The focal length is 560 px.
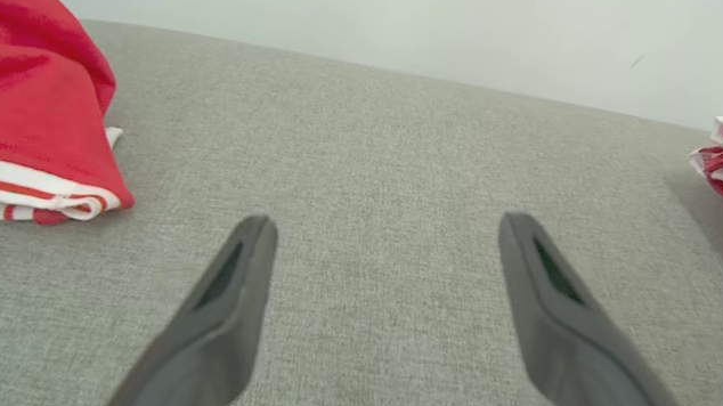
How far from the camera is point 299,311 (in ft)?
0.73

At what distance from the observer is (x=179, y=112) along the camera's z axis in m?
0.33

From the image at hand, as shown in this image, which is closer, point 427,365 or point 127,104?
point 427,365

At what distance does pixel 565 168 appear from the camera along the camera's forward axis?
0.34 meters

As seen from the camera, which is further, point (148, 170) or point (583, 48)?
point (583, 48)

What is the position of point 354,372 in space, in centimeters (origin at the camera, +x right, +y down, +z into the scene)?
(-0.3, 6.0, 20.8)

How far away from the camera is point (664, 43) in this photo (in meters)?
0.60

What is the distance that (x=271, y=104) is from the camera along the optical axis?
13.85 inches

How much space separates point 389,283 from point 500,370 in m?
0.06

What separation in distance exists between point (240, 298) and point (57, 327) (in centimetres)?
15.4

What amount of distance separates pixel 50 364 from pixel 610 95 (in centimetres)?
61.9

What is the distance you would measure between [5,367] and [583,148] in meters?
0.33

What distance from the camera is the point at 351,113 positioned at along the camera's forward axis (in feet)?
1.17

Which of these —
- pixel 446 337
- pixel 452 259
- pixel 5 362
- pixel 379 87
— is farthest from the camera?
pixel 379 87

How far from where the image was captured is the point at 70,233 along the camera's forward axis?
240mm

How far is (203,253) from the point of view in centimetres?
24.0

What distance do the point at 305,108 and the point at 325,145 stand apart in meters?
0.05

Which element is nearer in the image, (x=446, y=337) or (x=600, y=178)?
(x=446, y=337)

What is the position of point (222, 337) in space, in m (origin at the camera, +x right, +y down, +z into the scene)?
(-0.019, 0.018, 0.078)

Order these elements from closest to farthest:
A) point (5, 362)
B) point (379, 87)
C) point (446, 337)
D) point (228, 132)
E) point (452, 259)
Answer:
1. point (5, 362)
2. point (446, 337)
3. point (452, 259)
4. point (228, 132)
5. point (379, 87)

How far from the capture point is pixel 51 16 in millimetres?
253

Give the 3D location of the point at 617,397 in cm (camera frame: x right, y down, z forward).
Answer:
(3.1, 2.3, 6.9)

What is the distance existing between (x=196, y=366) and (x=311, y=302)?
155mm
